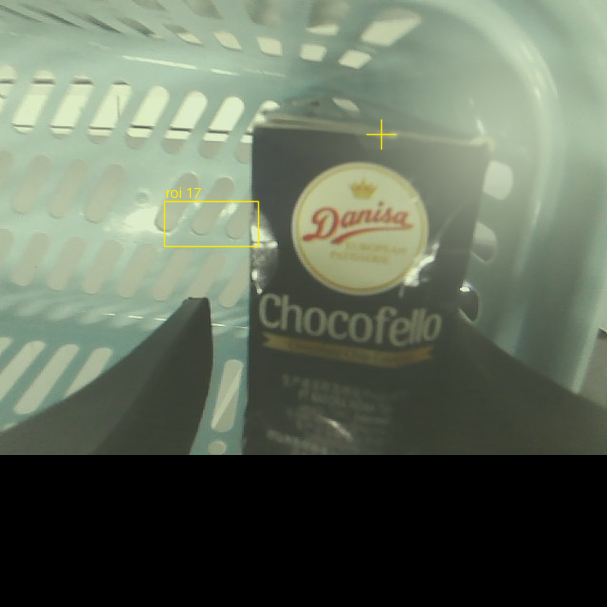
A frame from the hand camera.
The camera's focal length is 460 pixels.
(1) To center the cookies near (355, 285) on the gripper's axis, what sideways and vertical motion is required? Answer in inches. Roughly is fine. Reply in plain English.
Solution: The move is 0 in to the right and 1 in up.
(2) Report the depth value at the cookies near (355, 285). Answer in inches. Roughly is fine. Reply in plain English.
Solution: I'd say 3 in.
